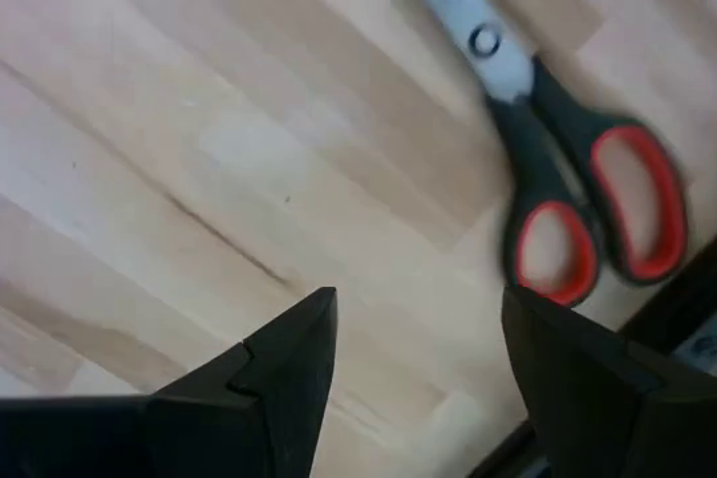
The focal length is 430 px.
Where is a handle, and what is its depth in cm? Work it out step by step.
Position in the image: (583, 126)
Opposite edges: (579, 179), (656, 139)
Size in the image = sqrt((656 - 579)^2 + (179 - 139)^2) = 87 px
True size: about 3.3 cm
Distance from the camera = focal length * true size / size in the image = 430 * 3.3 / 87 = 16.3 cm
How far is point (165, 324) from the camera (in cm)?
18.9
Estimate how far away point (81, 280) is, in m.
0.183
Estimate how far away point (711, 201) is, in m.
0.175
